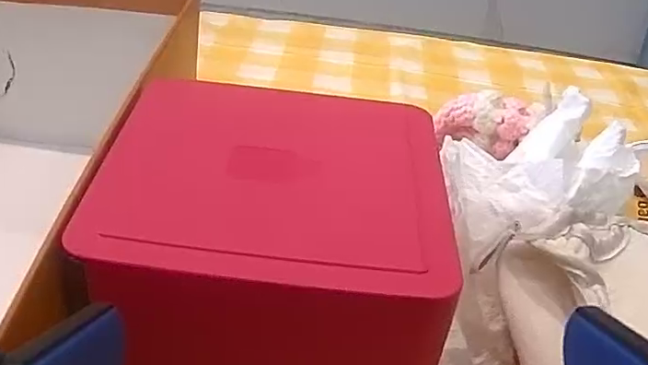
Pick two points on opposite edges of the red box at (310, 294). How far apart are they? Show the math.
Actual span ≈ 10.4 cm
Opposite edges: (83, 272), (453, 308)
Span in the image = sqrt((453 - 83)^2 + (308 - 272)^2) = 372 px
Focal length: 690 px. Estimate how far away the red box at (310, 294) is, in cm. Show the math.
Depth = focal length * actual span / span in the image = 690 * 10.4 / 372 = 19.3 cm
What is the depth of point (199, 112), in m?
0.255
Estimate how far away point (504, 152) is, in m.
0.390
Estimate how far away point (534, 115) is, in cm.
38.9
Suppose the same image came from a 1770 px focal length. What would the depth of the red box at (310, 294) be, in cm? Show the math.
Depth = focal length * actual span / span in the image = 1770 * 10.4 / 372 = 49.5 cm
